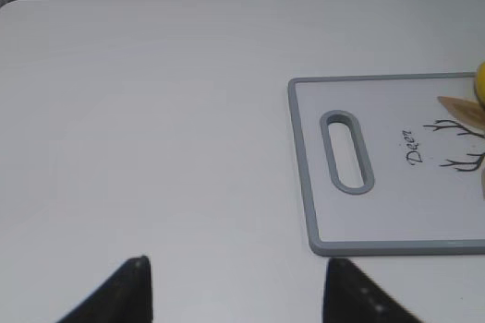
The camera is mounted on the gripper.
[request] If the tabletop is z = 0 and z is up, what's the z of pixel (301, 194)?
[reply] about 0.0 in
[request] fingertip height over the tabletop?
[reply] about 8.9 in
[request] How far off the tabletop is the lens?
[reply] about 13.3 in
